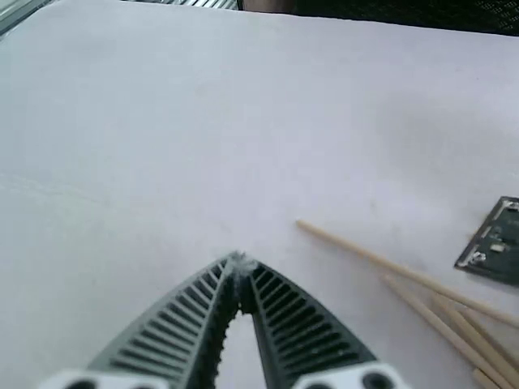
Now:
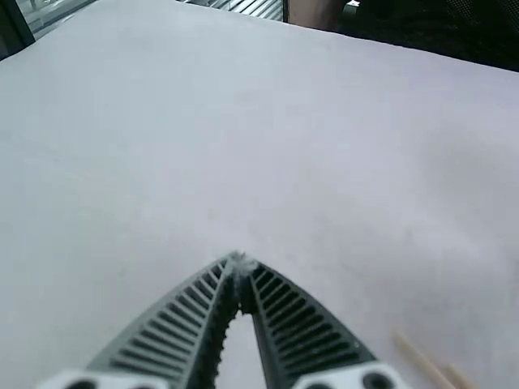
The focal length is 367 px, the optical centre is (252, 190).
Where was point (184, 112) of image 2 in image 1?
[141, 113]
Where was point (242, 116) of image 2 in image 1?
[200, 110]
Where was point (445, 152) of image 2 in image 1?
[402, 120]
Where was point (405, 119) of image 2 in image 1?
[361, 92]
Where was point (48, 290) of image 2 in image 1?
[23, 312]
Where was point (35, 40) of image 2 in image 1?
out of view
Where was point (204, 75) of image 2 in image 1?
[158, 74]
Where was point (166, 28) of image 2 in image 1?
[114, 31]
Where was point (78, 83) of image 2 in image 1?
[29, 99]
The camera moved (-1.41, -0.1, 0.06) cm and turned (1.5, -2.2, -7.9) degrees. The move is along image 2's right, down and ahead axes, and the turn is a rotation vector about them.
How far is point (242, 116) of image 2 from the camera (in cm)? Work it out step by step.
Match in image 1: (200, 110)
Lens distortion: small
Without the rotation = (200, 110) rotated by (-1.5, 2.2, 7.9) degrees = (225, 115)
Shift in x = 225 - 242 = -17 px
Pixels from centre = 225 - 252 = -27 px
Depth = (focal length * move right - pixels from centre * move ahead) / shift = (367 * (-1.41) - (-27) * 0.06) / (-17) = (-517.47 - (-1.62)) / (-17) = -515.85 / (-17) = 30.3 cm
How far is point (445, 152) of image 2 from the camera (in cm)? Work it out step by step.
Match in image 1: (402, 120)
Lens distortion: small
Without the rotation = (402, 120) rotated by (-1.5, 2.2, 7.9) degrees = (426, 151)
Shift in x = 426 - 445 = -19 px
Pixels from centre = 426 - 252 = 174 px
Depth = (focal length * move right - pixels from centre * move ahead) / shift = (367 * (-1.41) - 174 * 0.06) / (-19) = (-517.47 - 10.44) / (-19) = -527.91 / (-19) = 27.8 cm
